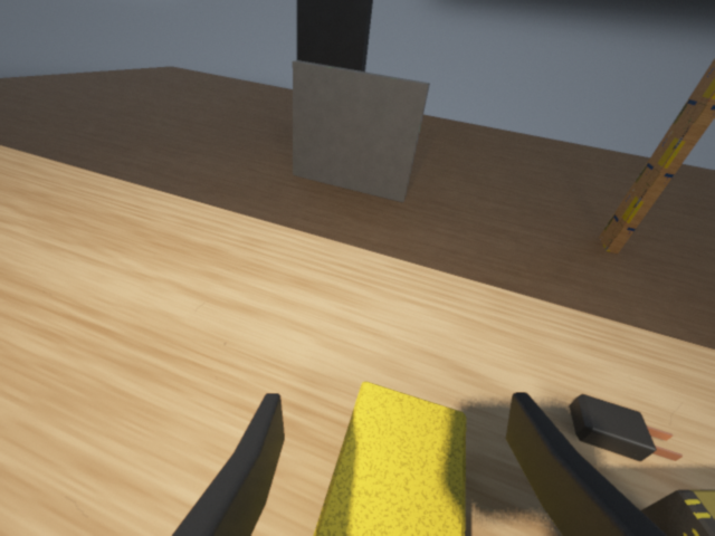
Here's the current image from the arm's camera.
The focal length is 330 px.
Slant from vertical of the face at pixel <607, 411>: 90 deg
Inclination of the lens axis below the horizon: 36 deg
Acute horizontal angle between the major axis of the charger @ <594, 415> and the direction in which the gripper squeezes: 18 deg
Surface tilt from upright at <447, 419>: 90 deg
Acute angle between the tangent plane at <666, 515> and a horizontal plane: 90 deg
